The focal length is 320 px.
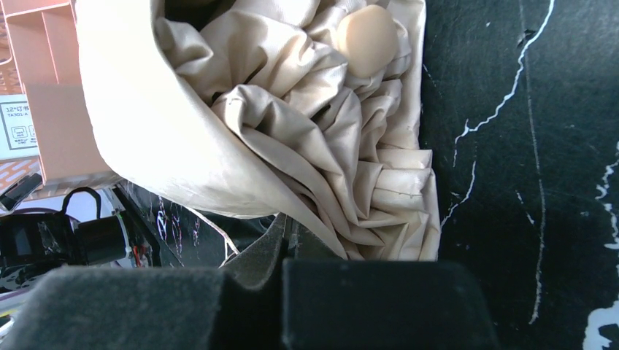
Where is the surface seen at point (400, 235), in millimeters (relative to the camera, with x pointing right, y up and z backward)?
(30, -19, -105)

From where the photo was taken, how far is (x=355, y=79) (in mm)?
90

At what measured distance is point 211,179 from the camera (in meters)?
0.09

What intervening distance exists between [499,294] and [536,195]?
0.03 metres

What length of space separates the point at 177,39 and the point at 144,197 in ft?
1.12

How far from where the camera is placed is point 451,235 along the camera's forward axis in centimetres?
10.2

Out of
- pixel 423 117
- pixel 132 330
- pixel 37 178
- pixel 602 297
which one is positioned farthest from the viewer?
pixel 37 178

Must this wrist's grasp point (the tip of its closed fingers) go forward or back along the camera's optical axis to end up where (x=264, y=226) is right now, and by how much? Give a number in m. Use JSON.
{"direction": "forward", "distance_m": 0.036}

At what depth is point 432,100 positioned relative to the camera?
99 millimetres

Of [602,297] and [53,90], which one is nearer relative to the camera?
[602,297]

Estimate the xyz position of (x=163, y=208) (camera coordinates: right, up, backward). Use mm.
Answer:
(-152, -32, -327)

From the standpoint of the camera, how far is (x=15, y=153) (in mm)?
279

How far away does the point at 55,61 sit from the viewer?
29.6 cm

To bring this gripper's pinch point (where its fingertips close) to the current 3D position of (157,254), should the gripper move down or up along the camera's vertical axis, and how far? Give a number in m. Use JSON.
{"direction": "down", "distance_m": 0.074}

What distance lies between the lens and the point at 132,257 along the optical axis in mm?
434

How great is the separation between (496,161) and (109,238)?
1.506 ft

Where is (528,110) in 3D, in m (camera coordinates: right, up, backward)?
(0.056, 0.017, -0.080)

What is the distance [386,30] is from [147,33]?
0.206 feet

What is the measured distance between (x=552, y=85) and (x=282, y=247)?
0.08 metres

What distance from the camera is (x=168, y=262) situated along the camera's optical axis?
35.3 cm

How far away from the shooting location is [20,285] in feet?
1.13

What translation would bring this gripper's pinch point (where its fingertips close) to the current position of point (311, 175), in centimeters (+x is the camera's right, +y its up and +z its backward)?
(0.8, 1.8, 5.6)

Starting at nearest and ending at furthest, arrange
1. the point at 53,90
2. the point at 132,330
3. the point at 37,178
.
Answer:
the point at 132,330, the point at 53,90, the point at 37,178

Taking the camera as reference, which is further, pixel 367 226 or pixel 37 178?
pixel 37 178

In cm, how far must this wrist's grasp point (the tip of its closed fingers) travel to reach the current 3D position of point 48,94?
26.8

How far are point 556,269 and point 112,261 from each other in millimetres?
489

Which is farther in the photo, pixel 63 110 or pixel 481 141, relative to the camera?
pixel 63 110
